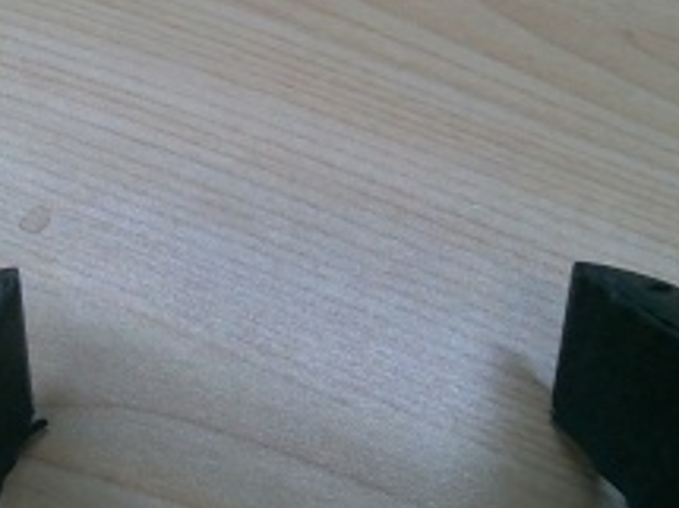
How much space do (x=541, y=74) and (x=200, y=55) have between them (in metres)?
0.068

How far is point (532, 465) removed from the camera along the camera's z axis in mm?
105

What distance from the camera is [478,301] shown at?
0.383ft

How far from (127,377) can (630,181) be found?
3.75 inches

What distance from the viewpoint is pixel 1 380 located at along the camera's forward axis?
0.074 meters

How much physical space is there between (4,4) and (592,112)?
4.77 inches

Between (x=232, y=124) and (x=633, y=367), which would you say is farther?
(x=232, y=124)

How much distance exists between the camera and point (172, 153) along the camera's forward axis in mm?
123

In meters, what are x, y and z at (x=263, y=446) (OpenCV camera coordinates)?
(-0.011, 0.028, 0.100)

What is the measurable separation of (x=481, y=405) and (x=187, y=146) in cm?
6.7

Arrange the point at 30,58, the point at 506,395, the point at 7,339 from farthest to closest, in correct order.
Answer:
the point at 30,58 → the point at 506,395 → the point at 7,339

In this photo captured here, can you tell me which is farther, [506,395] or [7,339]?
[506,395]

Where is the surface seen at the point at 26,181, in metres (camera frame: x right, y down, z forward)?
(-0.056, -0.013, 0.116)

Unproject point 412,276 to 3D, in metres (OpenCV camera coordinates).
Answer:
(0.012, 0.004, 0.117)

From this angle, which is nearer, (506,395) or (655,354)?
(655,354)

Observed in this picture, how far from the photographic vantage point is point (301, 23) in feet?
0.470

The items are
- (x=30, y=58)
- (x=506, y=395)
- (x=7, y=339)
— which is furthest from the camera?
(x=30, y=58)

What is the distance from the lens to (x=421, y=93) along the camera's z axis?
0.138 metres

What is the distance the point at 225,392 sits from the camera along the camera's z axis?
103 mm

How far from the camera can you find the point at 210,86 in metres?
0.132

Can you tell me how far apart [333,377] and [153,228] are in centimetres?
3.9

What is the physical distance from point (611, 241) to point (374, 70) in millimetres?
54

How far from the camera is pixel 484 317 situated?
0.116 metres
